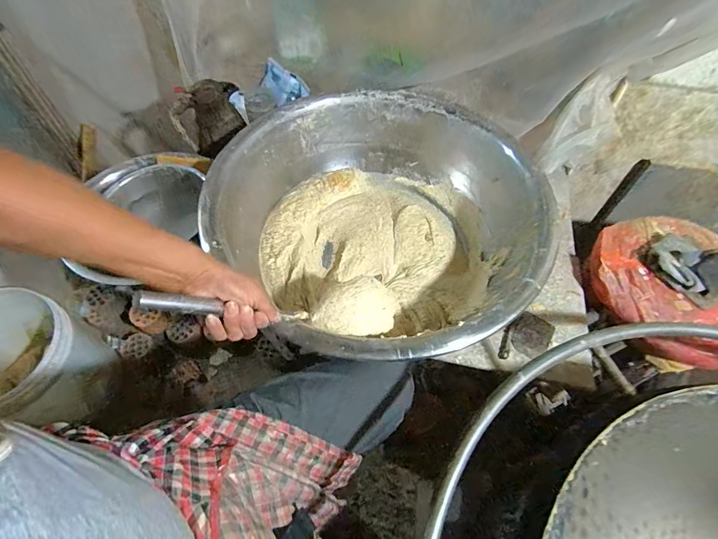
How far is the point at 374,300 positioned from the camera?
555 mm

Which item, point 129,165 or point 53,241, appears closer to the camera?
point 53,241

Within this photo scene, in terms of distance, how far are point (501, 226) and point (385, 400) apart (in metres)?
0.405

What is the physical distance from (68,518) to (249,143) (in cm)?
66.8

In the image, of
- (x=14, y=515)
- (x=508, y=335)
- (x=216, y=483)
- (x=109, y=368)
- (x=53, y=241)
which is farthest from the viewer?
(x=109, y=368)

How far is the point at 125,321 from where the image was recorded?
1.302 metres

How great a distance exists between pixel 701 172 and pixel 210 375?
1.485m

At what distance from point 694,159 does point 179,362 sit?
5.067 feet

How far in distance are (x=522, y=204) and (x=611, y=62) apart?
0.304 meters

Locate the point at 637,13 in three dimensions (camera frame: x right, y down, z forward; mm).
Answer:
(465, -429, 624)

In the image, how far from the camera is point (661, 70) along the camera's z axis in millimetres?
710

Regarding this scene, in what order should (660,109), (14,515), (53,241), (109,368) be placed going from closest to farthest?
(14,515), (53,241), (660,109), (109,368)

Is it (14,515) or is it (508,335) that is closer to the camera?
(14,515)

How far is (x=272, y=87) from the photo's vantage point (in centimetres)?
92.9

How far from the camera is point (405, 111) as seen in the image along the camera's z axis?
0.821 m

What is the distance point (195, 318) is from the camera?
1.300m

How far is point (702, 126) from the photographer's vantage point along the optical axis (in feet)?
2.580

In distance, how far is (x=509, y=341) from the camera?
27.23 inches

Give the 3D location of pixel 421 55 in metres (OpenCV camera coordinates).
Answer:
(0.128, -0.441, 0.769)

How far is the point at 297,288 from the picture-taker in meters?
0.683

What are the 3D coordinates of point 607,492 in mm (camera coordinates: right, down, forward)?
(253, 228, 381)

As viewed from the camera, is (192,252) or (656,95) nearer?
(192,252)

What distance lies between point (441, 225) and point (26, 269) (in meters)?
1.498
